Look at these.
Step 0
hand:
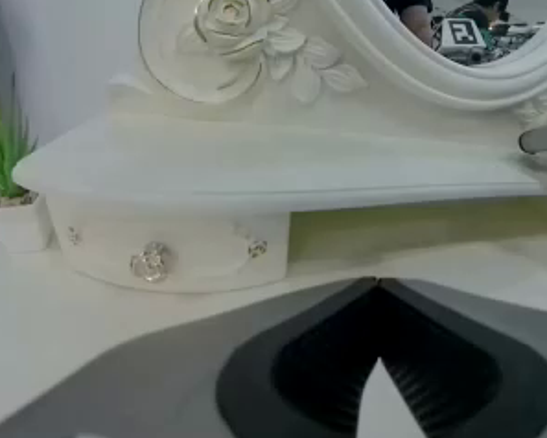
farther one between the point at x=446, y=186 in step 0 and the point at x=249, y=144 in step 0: point at x=249, y=144 in step 0
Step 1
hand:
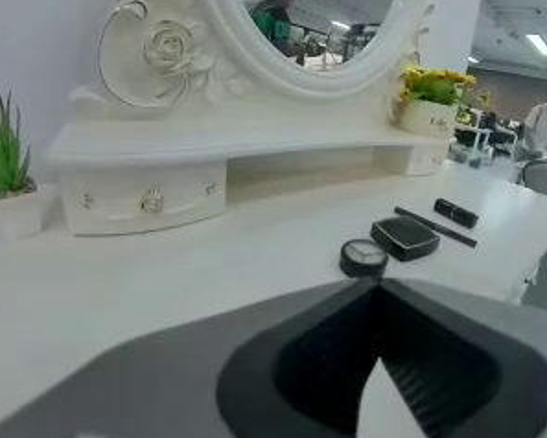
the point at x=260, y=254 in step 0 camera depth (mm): 206
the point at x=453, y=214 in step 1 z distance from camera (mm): 376
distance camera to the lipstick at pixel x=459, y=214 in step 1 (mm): 369
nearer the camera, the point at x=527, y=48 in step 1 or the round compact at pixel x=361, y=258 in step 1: round compact at pixel x=361, y=258 in step 1
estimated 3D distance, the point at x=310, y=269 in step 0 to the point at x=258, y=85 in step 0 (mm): 169
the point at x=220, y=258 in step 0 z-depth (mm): 199
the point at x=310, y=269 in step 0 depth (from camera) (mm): 242
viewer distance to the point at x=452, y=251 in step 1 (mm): 312
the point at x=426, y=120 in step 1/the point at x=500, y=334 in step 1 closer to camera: point at x=500, y=334 in step 1
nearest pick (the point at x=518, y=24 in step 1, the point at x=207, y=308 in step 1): point at x=207, y=308 in step 1
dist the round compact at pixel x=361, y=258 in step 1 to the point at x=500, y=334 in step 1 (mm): 214
